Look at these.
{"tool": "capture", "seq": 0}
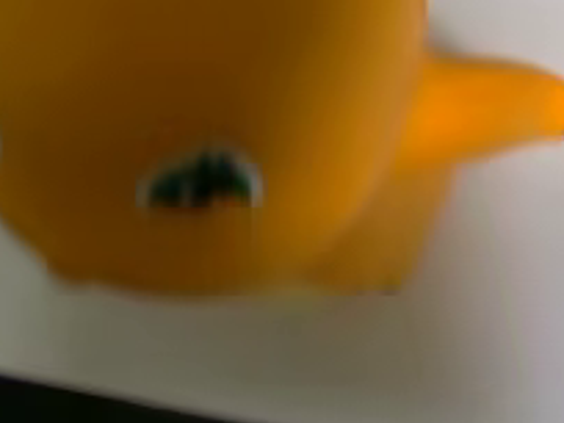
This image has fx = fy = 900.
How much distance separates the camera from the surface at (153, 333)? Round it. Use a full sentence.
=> Measured from the camera, the surface at (153, 333) is 22 centimetres away.
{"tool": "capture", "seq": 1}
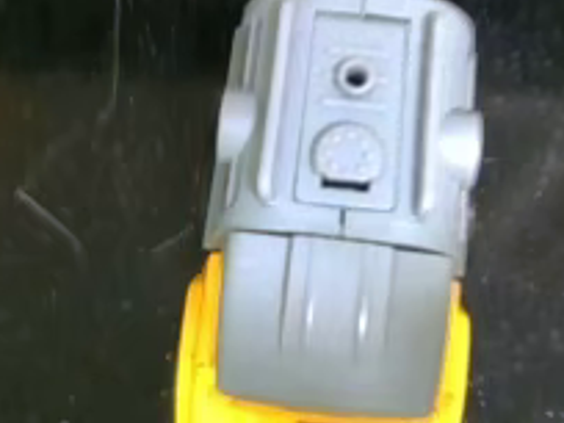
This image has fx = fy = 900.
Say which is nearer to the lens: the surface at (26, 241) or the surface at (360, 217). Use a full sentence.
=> Between the surface at (26, 241) and the surface at (360, 217), the one that comes first in depth is the surface at (360, 217).
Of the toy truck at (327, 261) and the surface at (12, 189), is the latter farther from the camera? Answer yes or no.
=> yes
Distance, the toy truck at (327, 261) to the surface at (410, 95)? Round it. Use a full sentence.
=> The toy truck at (327, 261) and the surface at (410, 95) sit about 4 centimetres from each other.
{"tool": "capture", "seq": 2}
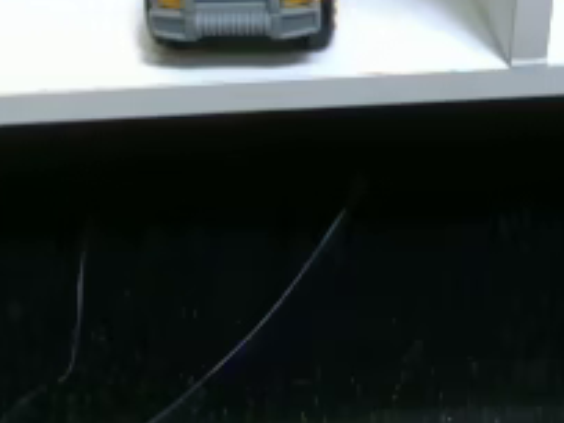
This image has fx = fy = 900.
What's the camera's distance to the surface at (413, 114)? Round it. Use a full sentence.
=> The surface at (413, 114) lies at roughly 45 centimetres from the camera.
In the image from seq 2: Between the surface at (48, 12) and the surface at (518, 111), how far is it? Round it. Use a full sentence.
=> The straight-line distance between the surface at (518, 111) and the surface at (48, 12) is 24 centimetres.
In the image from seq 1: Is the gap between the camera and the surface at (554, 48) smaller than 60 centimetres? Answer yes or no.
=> yes
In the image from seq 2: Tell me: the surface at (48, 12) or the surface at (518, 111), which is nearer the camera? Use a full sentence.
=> Depth-wise, of the surface at (48, 12) and the surface at (518, 111), the nearer is the surface at (48, 12).
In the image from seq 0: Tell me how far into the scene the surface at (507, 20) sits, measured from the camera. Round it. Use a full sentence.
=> The distance between the lens and the surface at (507, 20) is 22 centimetres.
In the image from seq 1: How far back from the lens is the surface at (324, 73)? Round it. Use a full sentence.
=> The scene depth at the surface at (324, 73) is 16 centimetres.
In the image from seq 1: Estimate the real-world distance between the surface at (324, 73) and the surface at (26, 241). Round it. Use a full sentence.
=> The segment joining the surface at (324, 73) and the surface at (26, 241) has a length of 10 centimetres.
